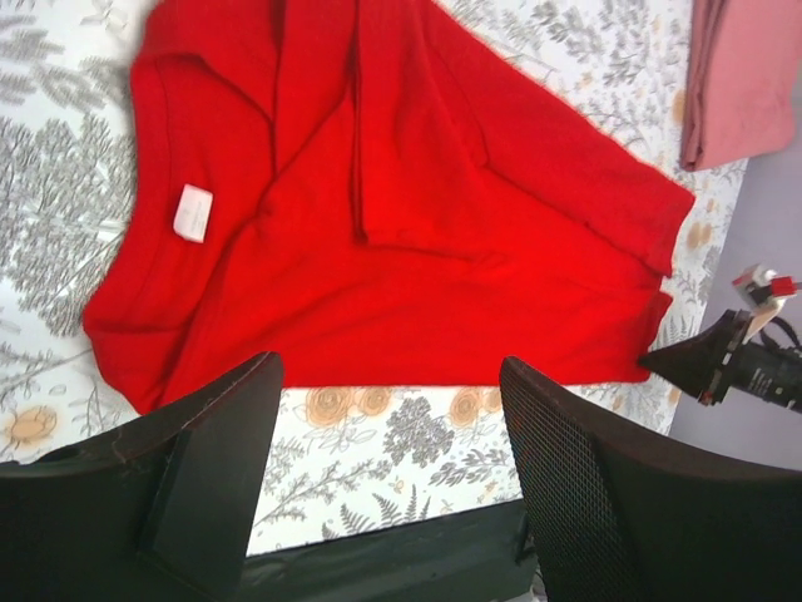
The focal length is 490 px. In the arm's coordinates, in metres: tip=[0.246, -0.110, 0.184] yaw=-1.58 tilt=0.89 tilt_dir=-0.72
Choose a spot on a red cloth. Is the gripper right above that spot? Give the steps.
Red cloth: at (424, 220)
Going straight down, the gripper lands at: (205, 281)
Gap right in the image ≈ 0.153 m
Gap up in the image ≈ 0.027 m
Image right, in the arm's axes = (cos(yaw), sin(yaw)) = (cos(-1.58), sin(-1.58)) = (-0.009, -1.000)
Image up, in the arm's axes = (-sin(yaw), cos(yaw)) = (1.000, -0.009)
Move = gap right × image right + gap up × image up = 0.153 × (-0.009, -1.000) + 0.027 × (1.000, -0.009) = (0.026, -0.153) m
Goal = tip + move = (0.246, -0.110) + (0.026, -0.153) = (0.272, -0.263) m
Distance to move = √(0.026² + (-0.153)²) = 0.155 m
Lined up (within 0.02 m)? 0.155 ≥ 0.02, so no
